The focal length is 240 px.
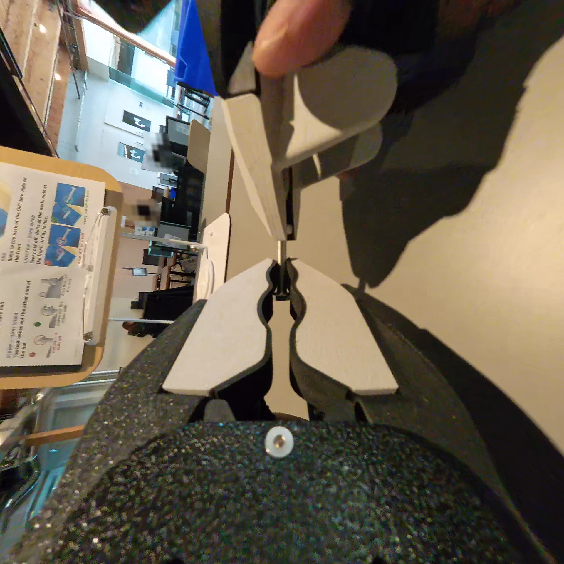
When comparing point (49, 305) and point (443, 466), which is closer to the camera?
point (443, 466)

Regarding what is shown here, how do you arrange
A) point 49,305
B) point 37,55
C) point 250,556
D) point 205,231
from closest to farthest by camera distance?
point 250,556, point 49,305, point 205,231, point 37,55

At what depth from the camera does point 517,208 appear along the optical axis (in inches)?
3.63

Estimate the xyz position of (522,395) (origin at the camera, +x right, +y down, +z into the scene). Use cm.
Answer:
(8.7, 4.1, 8.6)

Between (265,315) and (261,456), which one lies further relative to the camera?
(265,315)

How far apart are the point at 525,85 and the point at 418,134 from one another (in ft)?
0.137

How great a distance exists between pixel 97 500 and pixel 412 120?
19.0 centimetres

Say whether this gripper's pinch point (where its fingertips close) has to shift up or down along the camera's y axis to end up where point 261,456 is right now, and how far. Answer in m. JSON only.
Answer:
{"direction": "down", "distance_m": 0.045}

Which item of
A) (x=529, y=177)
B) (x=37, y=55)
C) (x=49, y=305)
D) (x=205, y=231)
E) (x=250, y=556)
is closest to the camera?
(x=250, y=556)

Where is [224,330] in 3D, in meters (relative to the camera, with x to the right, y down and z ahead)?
(-0.020, 0.017, 0.082)

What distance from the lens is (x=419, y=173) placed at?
0.126 metres

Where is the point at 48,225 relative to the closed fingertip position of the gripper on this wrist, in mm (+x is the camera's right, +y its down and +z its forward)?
(-345, -74, 205)

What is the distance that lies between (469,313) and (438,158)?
3.06 inches

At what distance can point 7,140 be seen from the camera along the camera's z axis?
123.00 inches

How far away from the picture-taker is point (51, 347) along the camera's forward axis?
0.342 metres

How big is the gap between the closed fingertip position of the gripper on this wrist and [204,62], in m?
0.271

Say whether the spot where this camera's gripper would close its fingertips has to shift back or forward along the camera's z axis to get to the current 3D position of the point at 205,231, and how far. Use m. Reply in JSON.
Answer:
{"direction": "forward", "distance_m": 0.321}

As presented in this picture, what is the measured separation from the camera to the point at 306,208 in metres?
0.206

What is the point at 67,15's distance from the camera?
4.868 m

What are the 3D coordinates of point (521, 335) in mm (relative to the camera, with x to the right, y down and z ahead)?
(89, 20, 87)

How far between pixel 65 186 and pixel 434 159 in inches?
18.81

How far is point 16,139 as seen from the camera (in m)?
3.112

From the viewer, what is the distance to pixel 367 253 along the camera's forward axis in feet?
0.488

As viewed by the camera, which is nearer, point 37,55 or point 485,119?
point 485,119

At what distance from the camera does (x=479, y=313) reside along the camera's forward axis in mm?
99

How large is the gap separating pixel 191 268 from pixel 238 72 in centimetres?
419.9

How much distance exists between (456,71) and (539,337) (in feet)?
0.418
